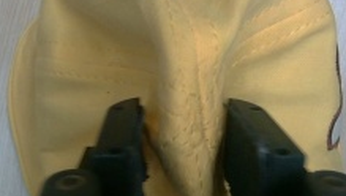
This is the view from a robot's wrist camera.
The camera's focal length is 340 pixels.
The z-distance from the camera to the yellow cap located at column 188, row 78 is 91 mm.
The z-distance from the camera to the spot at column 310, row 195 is 70 mm.
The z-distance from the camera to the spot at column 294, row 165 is 75 mm.
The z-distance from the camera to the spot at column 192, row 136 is 90 mm.
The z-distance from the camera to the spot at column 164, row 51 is 92 mm.
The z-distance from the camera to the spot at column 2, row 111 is 209 mm.
